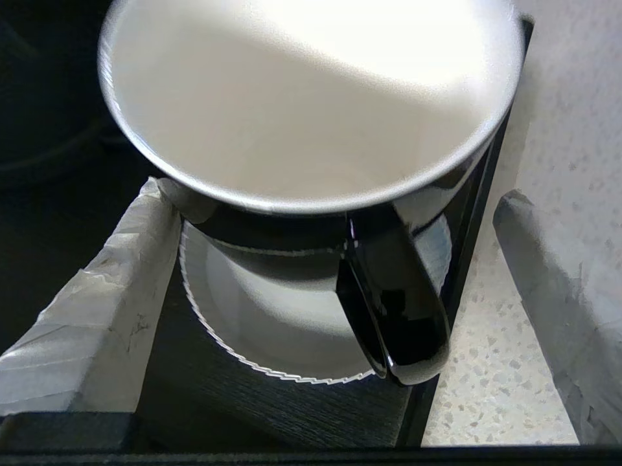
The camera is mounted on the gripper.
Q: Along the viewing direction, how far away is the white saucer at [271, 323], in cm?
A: 15.9 cm
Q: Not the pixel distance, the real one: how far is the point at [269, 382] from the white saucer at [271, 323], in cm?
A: 2.1 cm
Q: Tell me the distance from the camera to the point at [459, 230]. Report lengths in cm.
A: 16.6 cm
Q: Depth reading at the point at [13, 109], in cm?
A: 15.3 cm
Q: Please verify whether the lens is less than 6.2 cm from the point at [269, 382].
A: No
